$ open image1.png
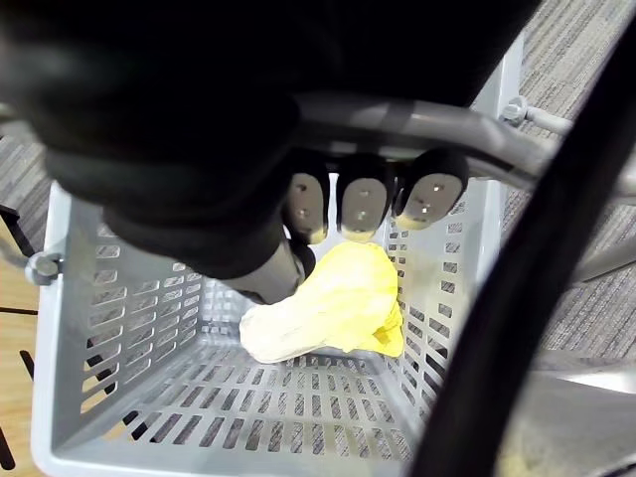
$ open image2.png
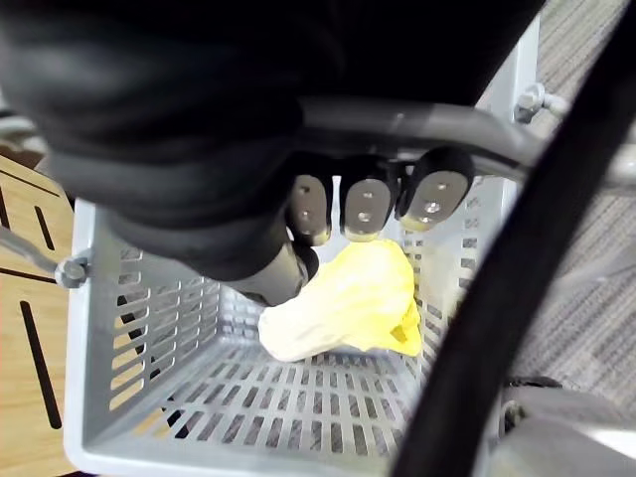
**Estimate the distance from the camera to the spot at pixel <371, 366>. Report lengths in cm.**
Around 31.8 cm.

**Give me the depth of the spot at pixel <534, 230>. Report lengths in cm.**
Around 5.2 cm.

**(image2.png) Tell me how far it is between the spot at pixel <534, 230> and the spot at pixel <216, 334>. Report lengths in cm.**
Around 35.0 cm.

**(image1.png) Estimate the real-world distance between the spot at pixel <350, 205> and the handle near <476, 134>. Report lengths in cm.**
Around 3.6 cm.

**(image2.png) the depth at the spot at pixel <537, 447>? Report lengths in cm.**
Around 18.0 cm.

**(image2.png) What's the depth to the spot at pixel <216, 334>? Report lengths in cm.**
Around 35.1 cm.

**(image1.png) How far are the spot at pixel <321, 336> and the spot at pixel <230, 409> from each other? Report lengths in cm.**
Around 12.4 cm.

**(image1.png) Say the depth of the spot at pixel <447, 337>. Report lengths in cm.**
Around 22.2 cm.

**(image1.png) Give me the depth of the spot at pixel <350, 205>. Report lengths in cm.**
Around 9.0 cm.

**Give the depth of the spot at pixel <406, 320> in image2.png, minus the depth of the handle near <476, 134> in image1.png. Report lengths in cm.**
22.0 cm.

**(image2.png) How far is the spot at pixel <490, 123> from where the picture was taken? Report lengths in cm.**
Around 6.8 cm.

